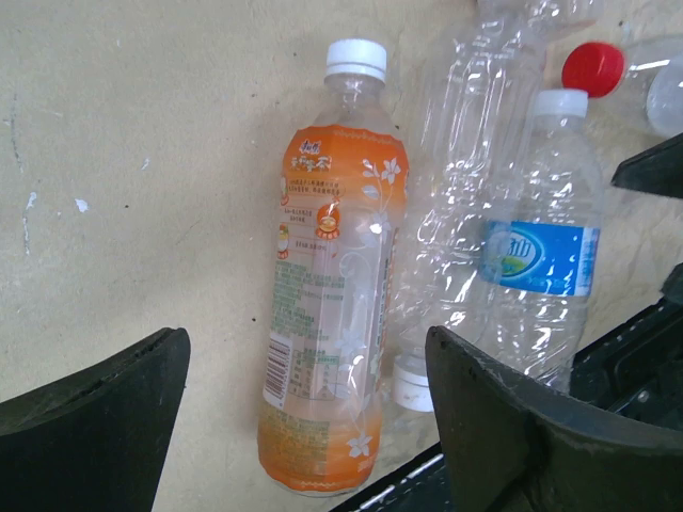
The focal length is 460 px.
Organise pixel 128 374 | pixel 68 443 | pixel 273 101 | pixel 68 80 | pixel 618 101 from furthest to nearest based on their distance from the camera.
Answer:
pixel 618 101 → pixel 273 101 → pixel 68 80 → pixel 128 374 → pixel 68 443

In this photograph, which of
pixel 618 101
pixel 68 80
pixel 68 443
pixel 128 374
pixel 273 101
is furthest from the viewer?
pixel 618 101

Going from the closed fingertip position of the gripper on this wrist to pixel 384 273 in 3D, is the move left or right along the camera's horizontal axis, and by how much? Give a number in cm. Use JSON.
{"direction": "right", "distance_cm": 3.2}

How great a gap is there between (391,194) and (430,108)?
3.94 inches

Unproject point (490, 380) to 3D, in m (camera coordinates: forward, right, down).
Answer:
(0.097, 0.031, 0.026)

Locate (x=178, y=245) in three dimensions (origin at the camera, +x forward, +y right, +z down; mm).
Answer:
(242, -87, -5)

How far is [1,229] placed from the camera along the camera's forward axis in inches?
8.39

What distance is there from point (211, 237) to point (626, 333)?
12.75 inches

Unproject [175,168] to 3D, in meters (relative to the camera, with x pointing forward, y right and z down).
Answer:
(0.238, -0.087, -0.046)

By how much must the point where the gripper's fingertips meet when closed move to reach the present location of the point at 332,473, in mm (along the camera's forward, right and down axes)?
(67, 7, 77)

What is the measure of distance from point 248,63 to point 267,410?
0.595ft

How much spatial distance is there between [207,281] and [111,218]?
0.058 m

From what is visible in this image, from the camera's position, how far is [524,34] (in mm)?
245

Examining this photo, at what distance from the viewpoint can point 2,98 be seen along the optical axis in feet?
0.681

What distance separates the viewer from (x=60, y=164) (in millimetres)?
219

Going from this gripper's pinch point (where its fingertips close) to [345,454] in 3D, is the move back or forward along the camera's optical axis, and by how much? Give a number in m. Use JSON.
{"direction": "forward", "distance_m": 0.069}

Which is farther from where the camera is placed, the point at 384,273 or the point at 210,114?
the point at 210,114

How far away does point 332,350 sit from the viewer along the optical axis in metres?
0.212

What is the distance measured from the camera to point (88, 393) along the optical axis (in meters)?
0.088

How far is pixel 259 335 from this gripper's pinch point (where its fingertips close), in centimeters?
12.2

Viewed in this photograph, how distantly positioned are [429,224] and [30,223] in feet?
0.718

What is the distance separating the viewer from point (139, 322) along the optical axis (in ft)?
0.786

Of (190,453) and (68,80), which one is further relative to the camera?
(190,453)

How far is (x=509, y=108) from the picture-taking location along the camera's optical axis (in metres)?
0.278

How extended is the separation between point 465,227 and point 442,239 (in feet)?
0.055

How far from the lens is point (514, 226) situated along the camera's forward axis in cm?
26.9

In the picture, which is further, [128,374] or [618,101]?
[618,101]
